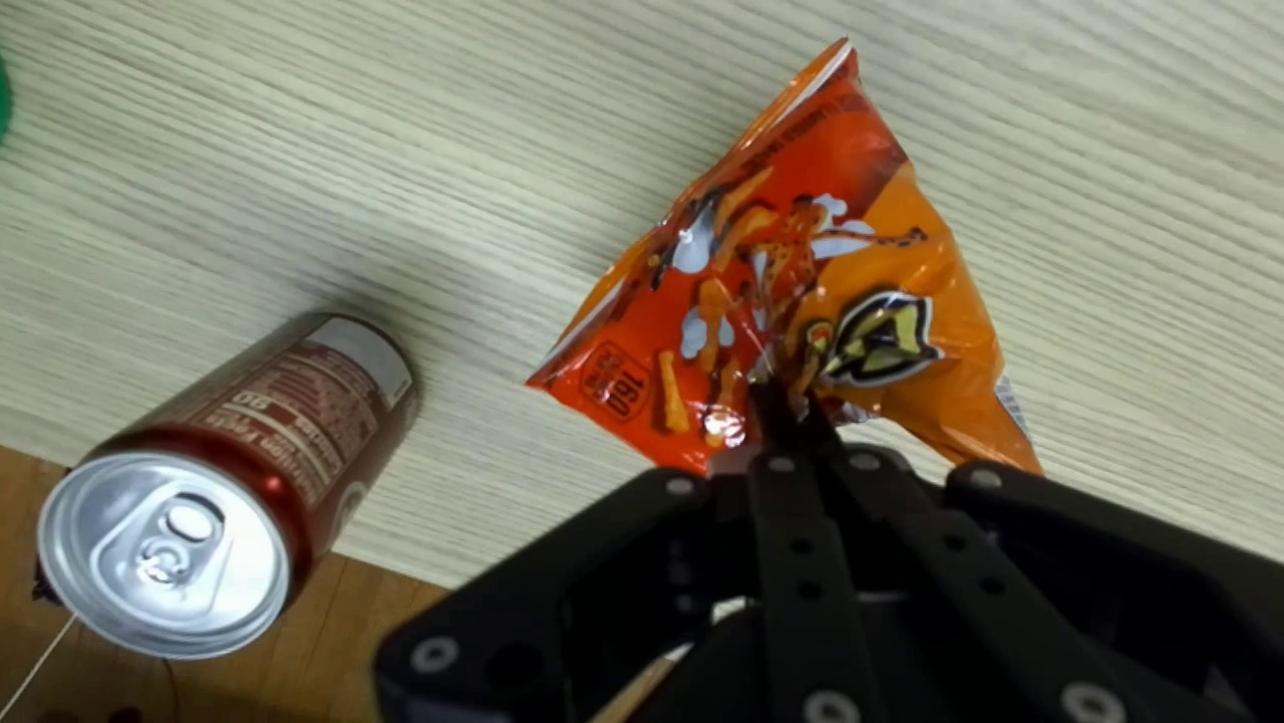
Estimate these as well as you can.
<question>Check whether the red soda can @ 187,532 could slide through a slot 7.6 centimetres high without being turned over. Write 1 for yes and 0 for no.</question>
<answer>0</answer>
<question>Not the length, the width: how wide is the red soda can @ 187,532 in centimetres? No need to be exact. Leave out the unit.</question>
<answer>5</answer>
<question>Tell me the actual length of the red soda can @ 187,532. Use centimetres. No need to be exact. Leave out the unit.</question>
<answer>11</answer>
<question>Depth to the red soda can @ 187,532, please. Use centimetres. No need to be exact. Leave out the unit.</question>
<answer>16</answer>
